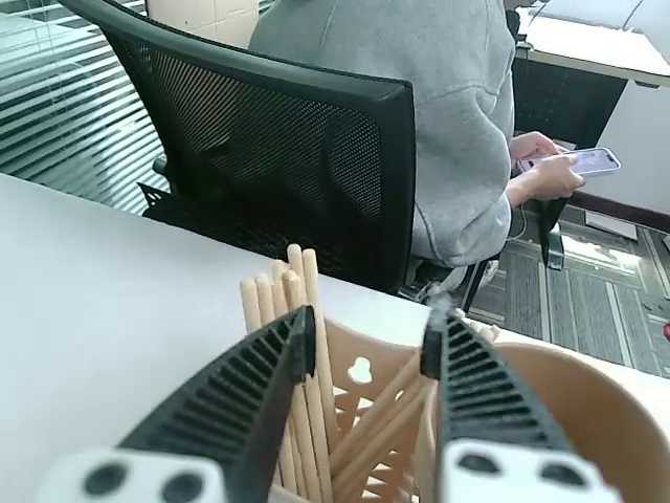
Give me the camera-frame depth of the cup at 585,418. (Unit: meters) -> It's 0.175 m away.
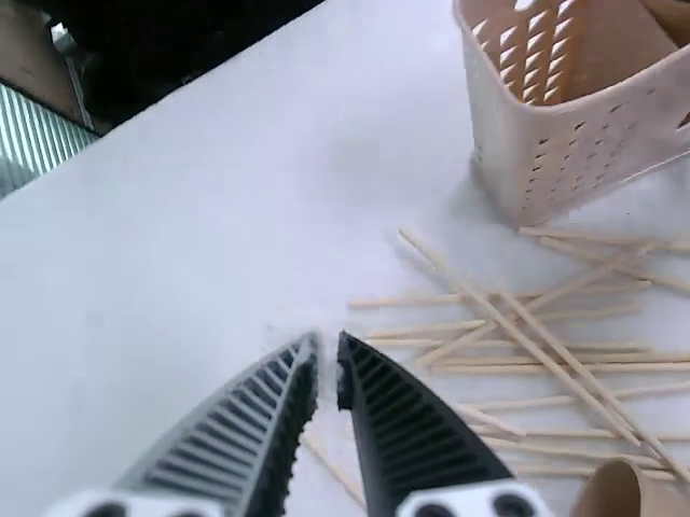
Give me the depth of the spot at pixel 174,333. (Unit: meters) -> It's 0.353 m away.
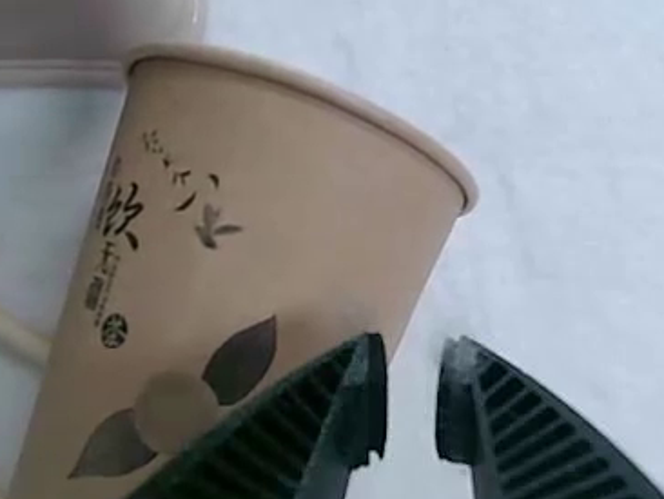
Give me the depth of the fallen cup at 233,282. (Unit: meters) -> It's 0.136 m away.
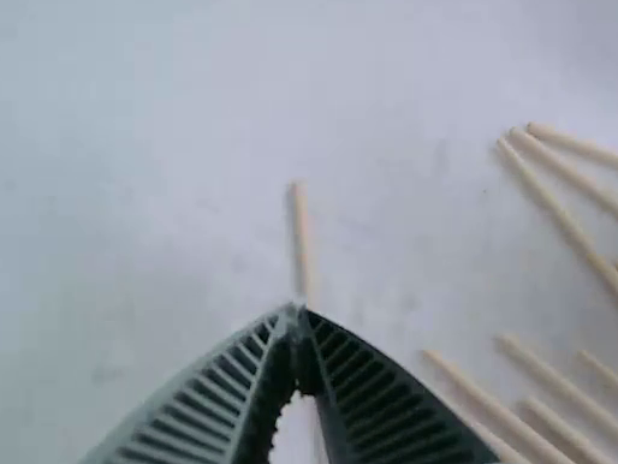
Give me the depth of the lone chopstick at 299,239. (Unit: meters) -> It's 0.203 m away.
